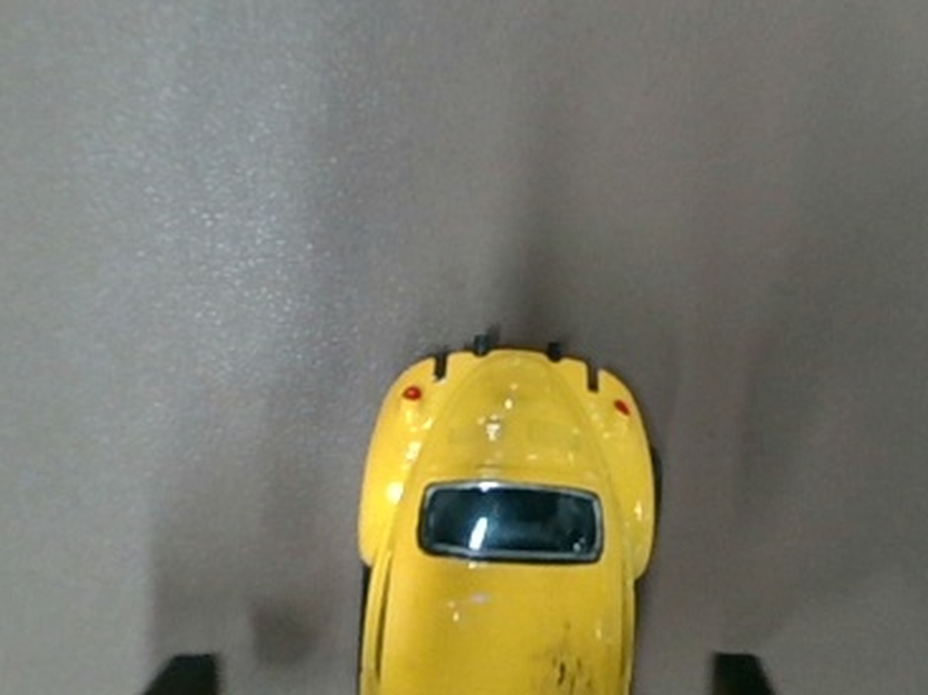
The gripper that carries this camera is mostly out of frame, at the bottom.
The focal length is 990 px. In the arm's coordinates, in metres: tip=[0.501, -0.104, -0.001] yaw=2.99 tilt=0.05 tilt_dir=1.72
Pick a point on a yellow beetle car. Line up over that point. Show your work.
Yellow beetle car: pixel (498, 660)
Going straight down, the gripper lands at: (465, 687)
Gap right in the picture ~ 0.006 m
Gap up in the picture ~ 0.018 m
Picture right, in the arm's axes = (cos(yaw), sin(yaw)) = (cos(2.99), sin(2.99)) = (-0.989, 0.151)
Picture up, in the arm's axes = (-sin(yaw), cos(yaw)) = (-0.151, -0.989)
Move = gap right * picture right + gap up * picture up = 0.006 * (-0.989, 0.151) + 0.018 * (-0.151, -0.989) = (-0.009, -0.017) m
New position = tip + move = (0.501, -0.104) + (-0.009, -0.017) = (0.492, -0.121) m
Length of the move = sqrt((-0.009)**2 + (-0.017)**2) = 0.019 m
Lined up before the move (within 0.02 m)? 0.019 < 0.02, so yes
